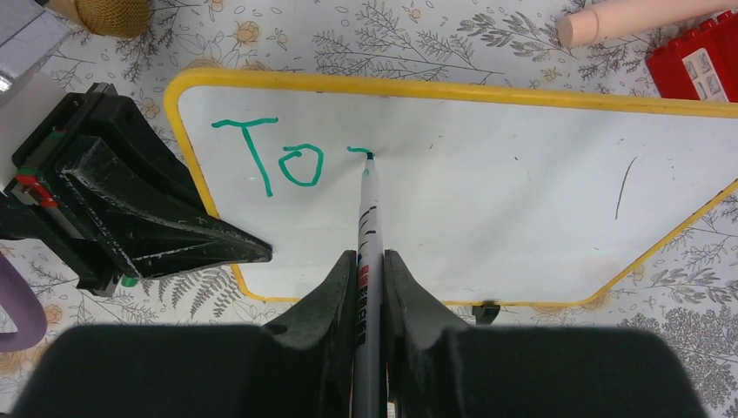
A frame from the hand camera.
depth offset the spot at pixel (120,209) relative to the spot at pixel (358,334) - 8.9 cm
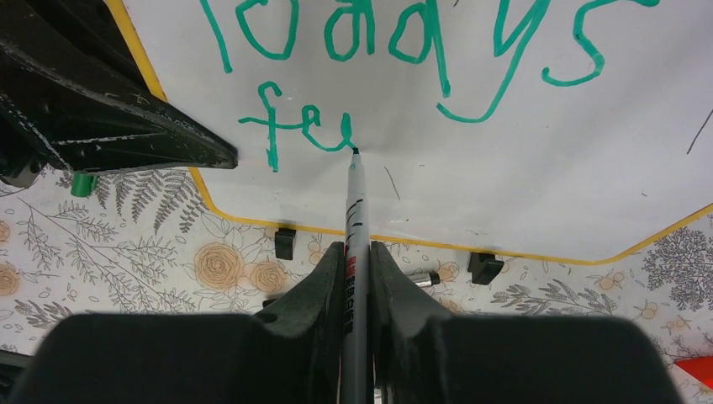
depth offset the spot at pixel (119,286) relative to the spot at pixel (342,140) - 11.2 cm
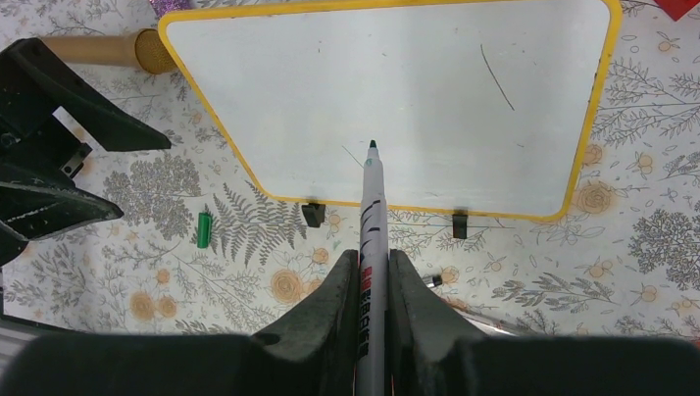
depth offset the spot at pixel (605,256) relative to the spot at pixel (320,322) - 28.5 cm
